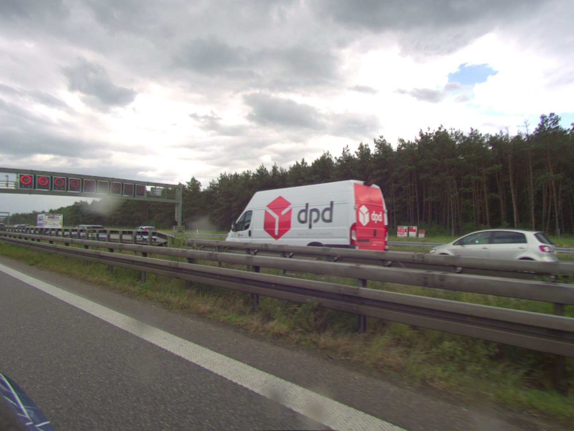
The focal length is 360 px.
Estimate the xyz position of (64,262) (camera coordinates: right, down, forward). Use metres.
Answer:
(-6.99, 1.43, 11.49)

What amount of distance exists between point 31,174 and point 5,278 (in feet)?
153

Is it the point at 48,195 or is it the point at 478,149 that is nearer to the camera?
the point at 478,149

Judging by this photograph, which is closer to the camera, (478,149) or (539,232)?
(539,232)

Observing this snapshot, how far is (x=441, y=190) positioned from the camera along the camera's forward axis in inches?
324

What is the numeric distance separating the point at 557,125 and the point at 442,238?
40.9m

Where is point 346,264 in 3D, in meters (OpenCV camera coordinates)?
(1.32, 1.04, 7.77)

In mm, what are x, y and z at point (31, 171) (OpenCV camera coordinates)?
(-33180, -5506, 47682)

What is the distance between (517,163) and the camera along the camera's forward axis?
46.7m

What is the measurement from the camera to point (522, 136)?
4387 cm

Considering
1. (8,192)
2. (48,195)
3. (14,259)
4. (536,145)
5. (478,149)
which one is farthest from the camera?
(48,195)

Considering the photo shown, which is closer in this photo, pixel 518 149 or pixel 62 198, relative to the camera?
pixel 518 149

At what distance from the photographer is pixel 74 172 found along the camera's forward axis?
166 feet

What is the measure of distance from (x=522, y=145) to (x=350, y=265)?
46915mm

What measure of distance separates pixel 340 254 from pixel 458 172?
42551 mm

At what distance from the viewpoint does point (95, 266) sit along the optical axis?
11013mm

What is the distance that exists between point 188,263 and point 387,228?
232 inches

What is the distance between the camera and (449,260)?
19.2 ft

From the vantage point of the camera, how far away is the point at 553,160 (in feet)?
135

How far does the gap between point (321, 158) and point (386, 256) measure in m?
54.1

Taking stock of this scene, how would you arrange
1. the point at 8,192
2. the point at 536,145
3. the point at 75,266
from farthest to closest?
the point at 8,192
the point at 536,145
the point at 75,266

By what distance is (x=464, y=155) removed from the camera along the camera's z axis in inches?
1672

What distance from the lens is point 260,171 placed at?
7098 cm
